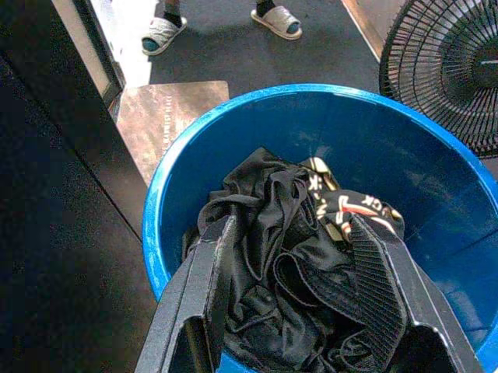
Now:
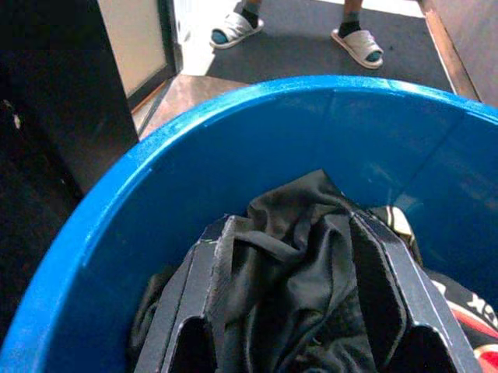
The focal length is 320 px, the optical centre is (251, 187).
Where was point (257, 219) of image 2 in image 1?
[231, 189]
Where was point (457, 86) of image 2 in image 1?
[369, 37]
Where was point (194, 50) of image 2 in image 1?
[130, 61]
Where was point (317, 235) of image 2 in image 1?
[267, 186]
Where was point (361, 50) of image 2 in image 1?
[280, 24]
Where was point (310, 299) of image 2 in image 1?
[272, 222]
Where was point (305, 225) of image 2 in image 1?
[260, 184]
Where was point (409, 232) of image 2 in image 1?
[326, 170]
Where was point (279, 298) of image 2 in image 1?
[255, 226]
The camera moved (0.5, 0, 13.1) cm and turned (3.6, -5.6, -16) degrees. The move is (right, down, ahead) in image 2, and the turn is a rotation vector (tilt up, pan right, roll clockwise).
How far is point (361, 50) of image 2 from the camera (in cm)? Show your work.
Match in image 1: (280, 24)
Lens distortion: small
Without the rotation = (280, 24) rotated by (-3.6, 5.6, 16) degrees = (351, 64)
Disparity in y = 64 - 50 = 14 px
Pixels from centre = 64 - 187 = -123 px
Depth = (focal length × move down - pixels from centre × move ahead) / disparity = (320 × 0 - (-123) × 13.1) / 14 = (0 - (-1611.3)) / 14 = 1611.3 / 14 = 115.1 cm
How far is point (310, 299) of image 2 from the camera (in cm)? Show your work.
Match in image 1: (272, 222)
Lens distortion: small
Without the rotation = (272, 222) rotated by (-3.6, 5.6, 16) degrees = (290, 252)
Disparity in y = 252 - 299 = -47 px
Pixels from centre = 252 - 187 = 65 px
Depth = (focal length × move down - pixels from centre × move ahead) / disparity = (320 × 0 - 65 × 13.1) / (-47) = (0 - 851.5) / (-47) = -851.5 / (-47) = 18.1 cm
